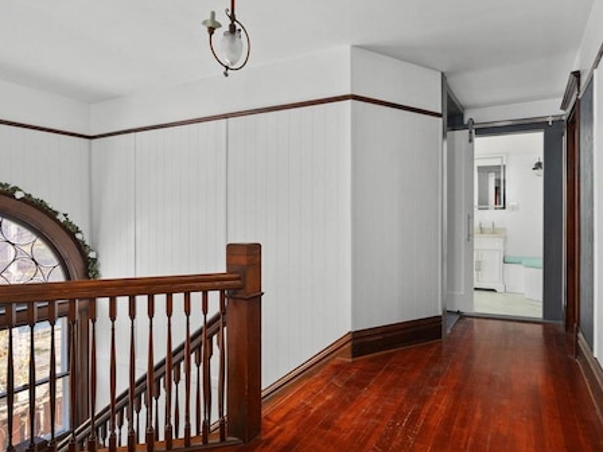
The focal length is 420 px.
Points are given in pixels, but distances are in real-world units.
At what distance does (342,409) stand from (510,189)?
18.7 feet

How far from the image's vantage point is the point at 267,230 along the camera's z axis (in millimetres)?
3857

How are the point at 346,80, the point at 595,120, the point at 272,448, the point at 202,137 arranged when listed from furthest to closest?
1. the point at 202,137
2. the point at 346,80
3. the point at 595,120
4. the point at 272,448

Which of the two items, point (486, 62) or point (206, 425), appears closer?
point (206, 425)

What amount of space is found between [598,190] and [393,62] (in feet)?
6.37

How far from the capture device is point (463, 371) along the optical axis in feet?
9.84

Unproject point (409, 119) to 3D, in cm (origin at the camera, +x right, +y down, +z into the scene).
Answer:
(97, -96, 370)

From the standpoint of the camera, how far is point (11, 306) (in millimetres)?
1758

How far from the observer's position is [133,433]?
6.33 feet

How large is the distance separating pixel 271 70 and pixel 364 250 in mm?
1820

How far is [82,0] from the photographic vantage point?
106 inches

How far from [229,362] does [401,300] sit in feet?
6.54

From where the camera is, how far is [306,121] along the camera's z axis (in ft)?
11.8

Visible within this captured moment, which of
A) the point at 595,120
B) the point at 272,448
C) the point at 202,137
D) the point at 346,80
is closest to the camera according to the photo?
the point at 272,448

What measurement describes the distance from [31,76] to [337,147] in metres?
3.15

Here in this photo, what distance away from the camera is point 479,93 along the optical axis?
14.5ft

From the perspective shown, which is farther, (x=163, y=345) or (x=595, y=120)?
(x=163, y=345)

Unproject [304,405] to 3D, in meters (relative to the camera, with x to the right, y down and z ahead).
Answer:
(0.02, 1.05, 2.48)

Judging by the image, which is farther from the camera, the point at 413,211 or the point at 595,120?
the point at 413,211

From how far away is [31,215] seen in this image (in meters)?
4.53

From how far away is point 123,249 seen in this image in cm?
493

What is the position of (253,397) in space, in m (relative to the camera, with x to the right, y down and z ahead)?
(-0.23, 0.84, 2.08)

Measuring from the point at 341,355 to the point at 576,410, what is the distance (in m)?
1.59
